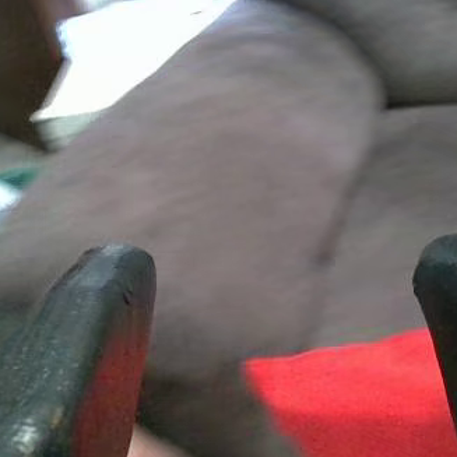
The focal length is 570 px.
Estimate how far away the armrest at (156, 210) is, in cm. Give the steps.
Actual size ≈ 24.4 cm
Opposite edges: (41, 175), (323, 261)
Apparent size = √((323 − 41)² + (261 − 175)²) = 295 px
Depth = focal length × actual size ÷ apparent size = 570 × 24.4 ÷ 295 = 47.1 cm
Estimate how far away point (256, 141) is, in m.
0.503
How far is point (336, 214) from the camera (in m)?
0.549
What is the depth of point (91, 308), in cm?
7.3
